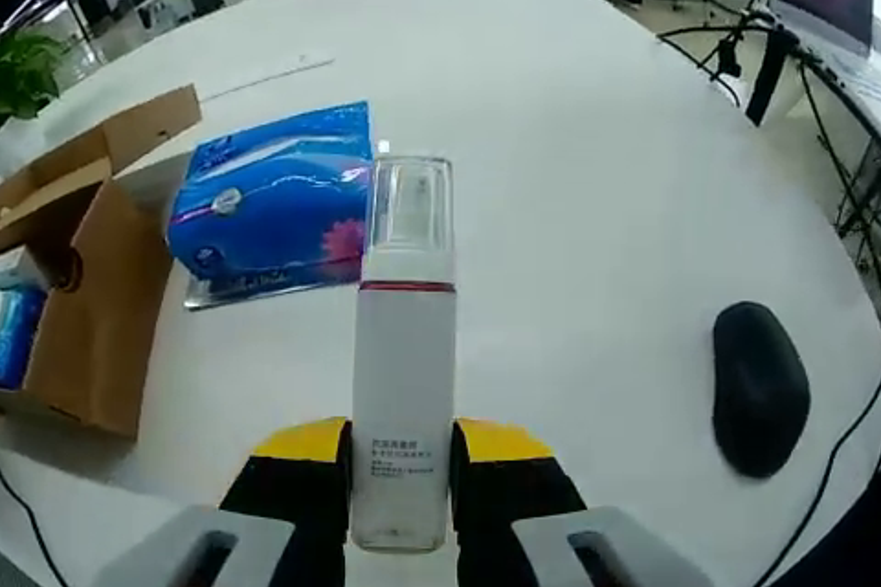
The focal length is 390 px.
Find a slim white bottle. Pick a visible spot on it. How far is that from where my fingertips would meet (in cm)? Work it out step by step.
Where the fingertips would meet: pixel (421, 407), depth: about 12.8 cm
Slim white bottle: pixel (406, 303), depth: about 10.4 cm
Ahead = object depth - fingertip depth = 10.4 - 12.8 = -2.4 cm
Right of the fingertips: about -0.7 cm
Down from the fingertips: about -4.1 cm
Distance = sqrt(ahead^2 + right^2 + down^2) = sqrt((-2.4)^2 + (-0.7)^2 + (-4.1)^2) = 4.8 cm
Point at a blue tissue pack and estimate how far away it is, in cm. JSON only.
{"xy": [268, 217], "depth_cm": 20.1}
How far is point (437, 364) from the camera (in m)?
0.100
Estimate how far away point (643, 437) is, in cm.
14.3
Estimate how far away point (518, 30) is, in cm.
41.1
